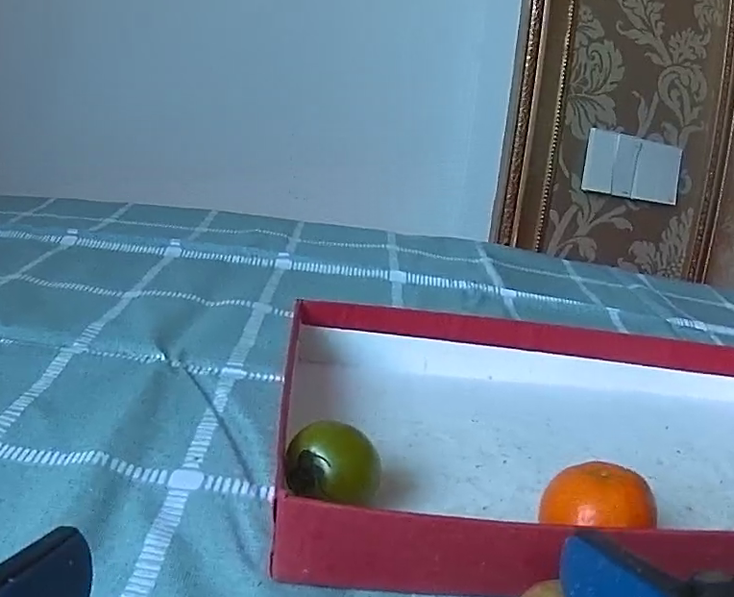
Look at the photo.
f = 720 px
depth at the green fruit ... 24 centimetres
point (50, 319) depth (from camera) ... 39 centimetres
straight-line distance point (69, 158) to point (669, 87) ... 85 centimetres
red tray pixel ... (543, 557)
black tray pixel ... Can't see any black tray
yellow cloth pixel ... Not in the image
